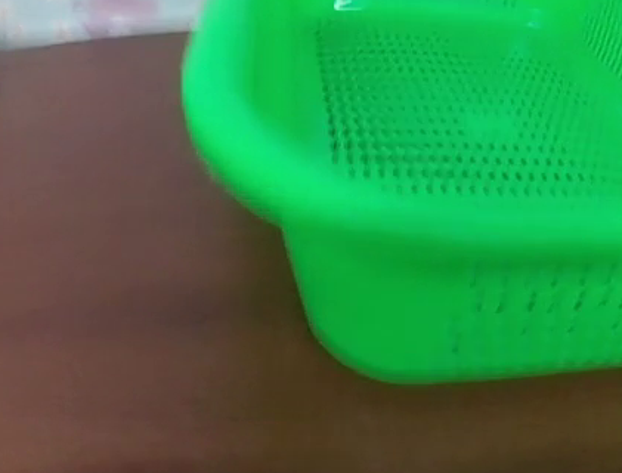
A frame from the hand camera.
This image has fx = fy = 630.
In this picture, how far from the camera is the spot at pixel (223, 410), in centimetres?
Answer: 18.4 centimetres
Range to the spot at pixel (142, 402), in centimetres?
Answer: 18.4 centimetres
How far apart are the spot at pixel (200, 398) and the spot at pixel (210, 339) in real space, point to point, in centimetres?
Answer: 2.3 centimetres
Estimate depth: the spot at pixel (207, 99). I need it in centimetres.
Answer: 13.5 centimetres
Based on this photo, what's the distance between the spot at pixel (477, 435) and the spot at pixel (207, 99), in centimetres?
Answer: 12.5 centimetres
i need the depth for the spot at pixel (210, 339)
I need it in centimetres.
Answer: 20.3 centimetres
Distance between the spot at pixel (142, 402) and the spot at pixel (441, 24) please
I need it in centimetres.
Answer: 32.7 centimetres
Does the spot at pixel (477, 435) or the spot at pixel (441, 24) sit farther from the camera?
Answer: The spot at pixel (441, 24)
